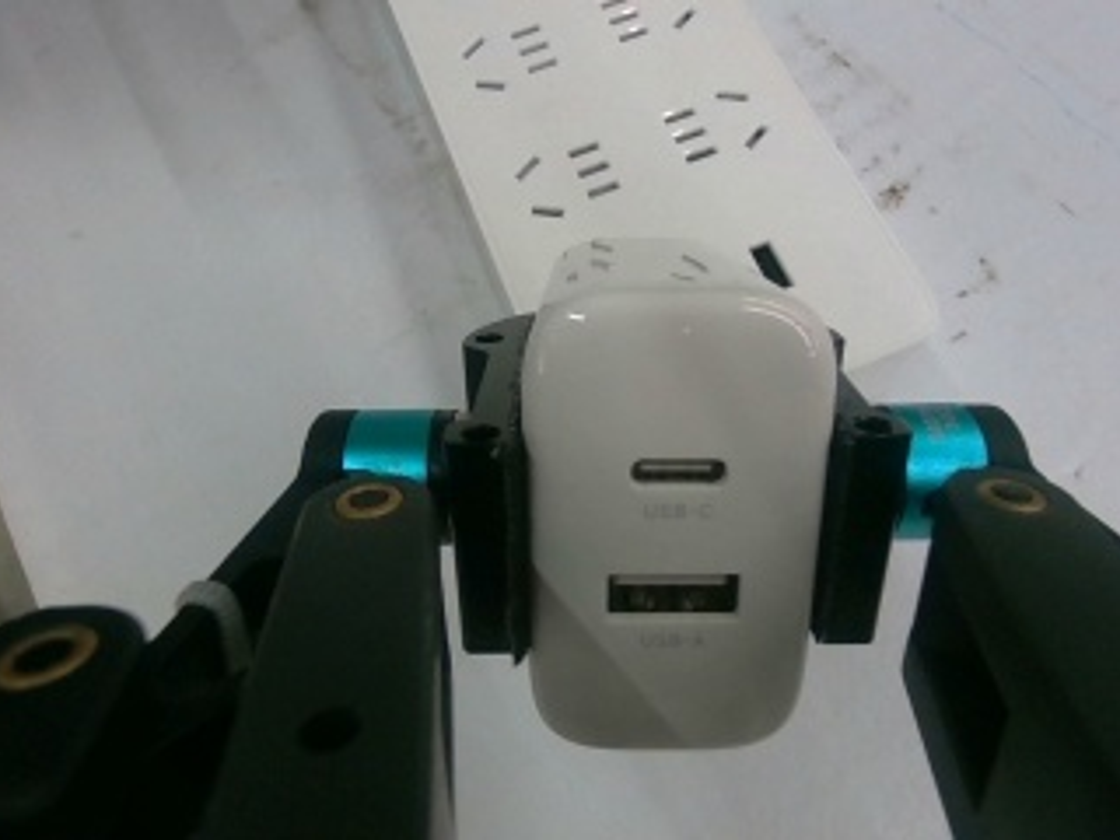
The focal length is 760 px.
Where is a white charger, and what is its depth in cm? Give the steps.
Pixel: (680, 358)
Edges: (530, 493), (820, 493)
Size in pixels = 820 - 530 = 290 px
Actual size: about 3.3 cm
Distance = focal length * actual size / size in pixels = 760 * 3.3 / 290 = 8.6 cm
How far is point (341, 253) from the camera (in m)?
0.21
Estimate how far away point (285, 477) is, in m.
0.19
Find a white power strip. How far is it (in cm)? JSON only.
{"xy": [628, 120], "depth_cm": 18.7}
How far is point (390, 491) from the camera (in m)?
0.08
